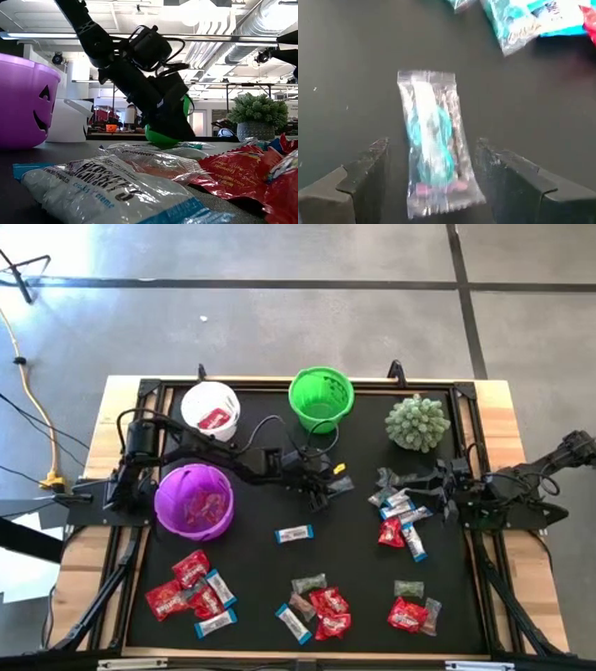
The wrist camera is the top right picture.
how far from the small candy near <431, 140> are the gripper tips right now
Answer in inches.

It measures 0.6 inches.

